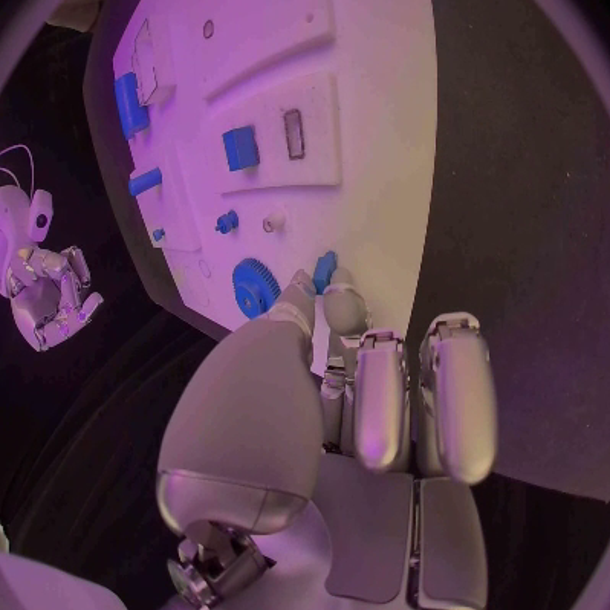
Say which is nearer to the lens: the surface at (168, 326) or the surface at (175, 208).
surface at (175, 208)
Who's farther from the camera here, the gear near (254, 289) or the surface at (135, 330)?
surface at (135, 330)
